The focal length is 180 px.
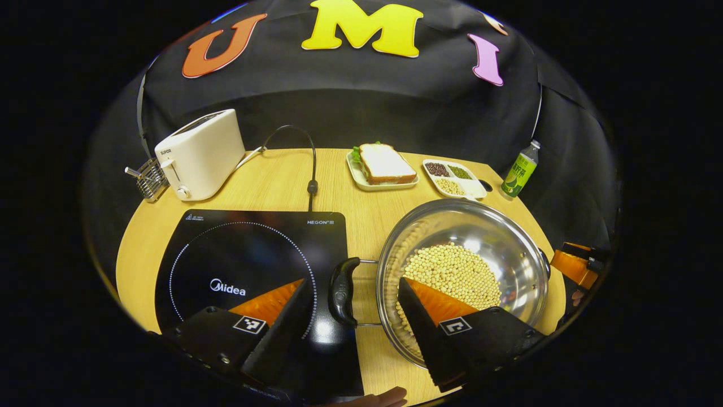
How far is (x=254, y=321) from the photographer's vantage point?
0.213 ft

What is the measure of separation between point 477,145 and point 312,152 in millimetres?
567

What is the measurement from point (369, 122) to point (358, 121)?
30 millimetres

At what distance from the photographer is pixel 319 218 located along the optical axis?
0.230 meters

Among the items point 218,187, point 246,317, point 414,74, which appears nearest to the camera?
point 246,317

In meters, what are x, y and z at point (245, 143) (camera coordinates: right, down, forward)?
(-0.357, -0.223, 0.455)

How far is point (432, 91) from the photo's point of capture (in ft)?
1.337

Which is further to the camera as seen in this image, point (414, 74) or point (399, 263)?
point (414, 74)

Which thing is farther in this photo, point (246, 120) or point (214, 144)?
point (246, 120)

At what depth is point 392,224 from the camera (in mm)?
273

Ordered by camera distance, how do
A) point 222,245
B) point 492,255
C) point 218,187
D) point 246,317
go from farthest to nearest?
point 218,187, point 492,255, point 222,245, point 246,317

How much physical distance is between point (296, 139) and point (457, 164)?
0.464 metres

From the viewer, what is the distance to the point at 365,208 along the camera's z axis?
0.971 ft

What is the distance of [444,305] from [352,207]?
0.732ft

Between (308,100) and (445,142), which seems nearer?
(308,100)

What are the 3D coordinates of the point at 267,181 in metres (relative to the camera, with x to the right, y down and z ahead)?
(-0.187, -0.057, 0.330)

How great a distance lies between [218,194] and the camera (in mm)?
285

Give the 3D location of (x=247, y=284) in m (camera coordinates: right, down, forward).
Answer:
(-0.115, 0.091, 0.142)

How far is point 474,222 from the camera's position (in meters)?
0.227

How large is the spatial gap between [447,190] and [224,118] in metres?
0.510

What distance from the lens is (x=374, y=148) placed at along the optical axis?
39.8cm

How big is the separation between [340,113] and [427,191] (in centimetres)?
34.5

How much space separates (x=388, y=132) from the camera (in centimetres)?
51.2
